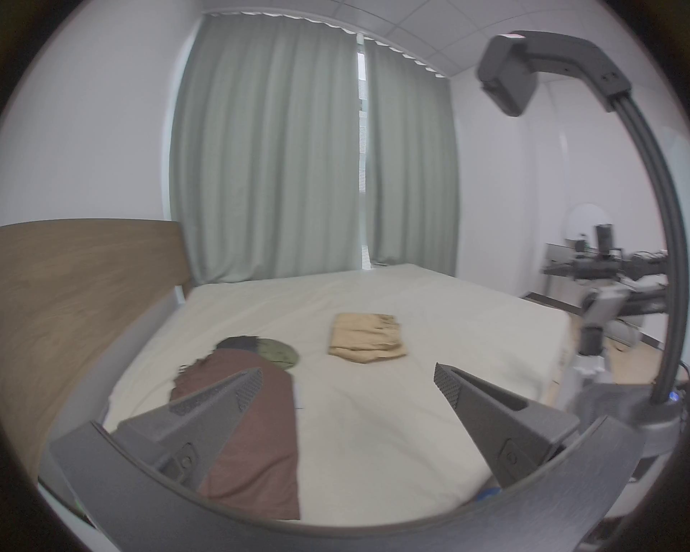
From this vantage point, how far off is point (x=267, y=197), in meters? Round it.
about 1.24m
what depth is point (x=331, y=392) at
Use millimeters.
about 413mm
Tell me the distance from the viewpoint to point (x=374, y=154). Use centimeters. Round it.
about 147cm
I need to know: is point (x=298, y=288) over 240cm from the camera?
no
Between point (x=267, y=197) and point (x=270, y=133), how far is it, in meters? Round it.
about 0.49m
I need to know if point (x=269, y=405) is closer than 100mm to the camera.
no
